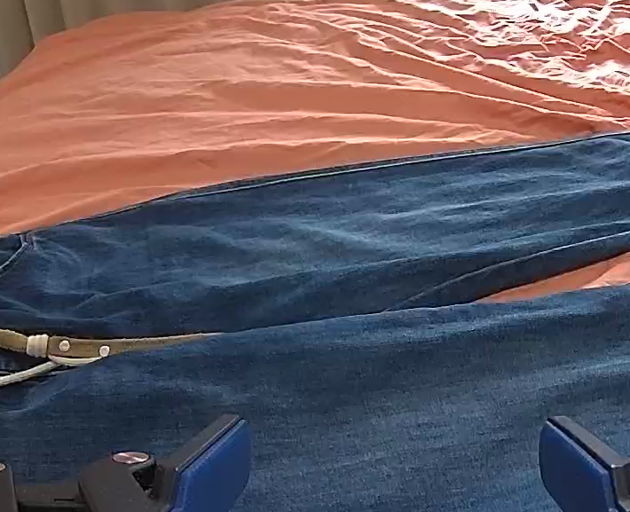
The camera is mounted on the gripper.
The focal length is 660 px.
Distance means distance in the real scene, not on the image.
The vector from pixel (479,503) to pixel (61,475) has a length of 26cm.
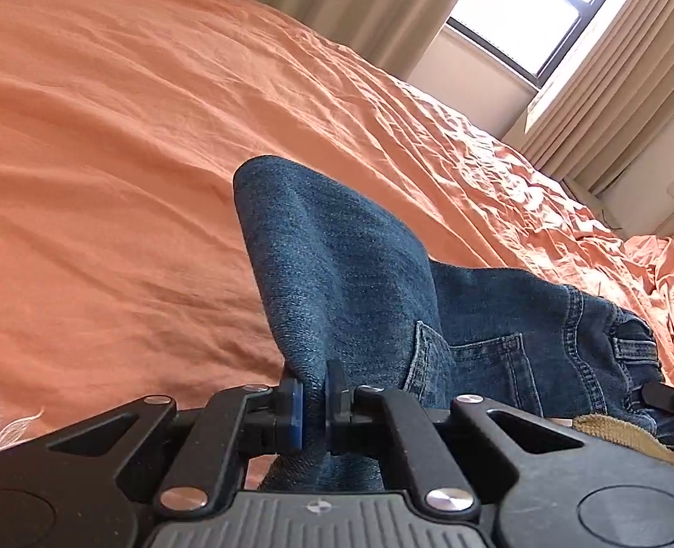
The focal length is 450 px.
The vector from pixel (418,71) to pixel (426,470) has a length of 190cm.
